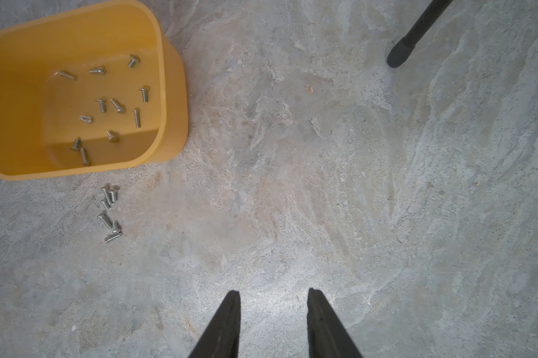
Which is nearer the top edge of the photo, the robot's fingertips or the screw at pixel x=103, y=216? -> The screw at pixel x=103, y=216 is closer to the top edge than the robot's fingertips.
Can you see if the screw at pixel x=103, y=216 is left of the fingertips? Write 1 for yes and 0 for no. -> 1
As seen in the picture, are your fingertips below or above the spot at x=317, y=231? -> In the picture, the fingertips are below the spot at x=317, y=231.
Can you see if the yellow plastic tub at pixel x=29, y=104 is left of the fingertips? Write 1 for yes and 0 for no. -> 1
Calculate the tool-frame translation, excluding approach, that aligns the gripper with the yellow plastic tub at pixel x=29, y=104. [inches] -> Go 13.5 in left and 1.4 in up.
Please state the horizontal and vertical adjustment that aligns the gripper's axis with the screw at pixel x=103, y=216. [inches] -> It's 9.3 in left and 3.6 in down in the gripper's frame.
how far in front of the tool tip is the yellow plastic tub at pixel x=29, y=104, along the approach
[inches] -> About 9.8 in, forward only.
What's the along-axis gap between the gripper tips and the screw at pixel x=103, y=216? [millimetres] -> Roughly 181 mm ahead of the tips.
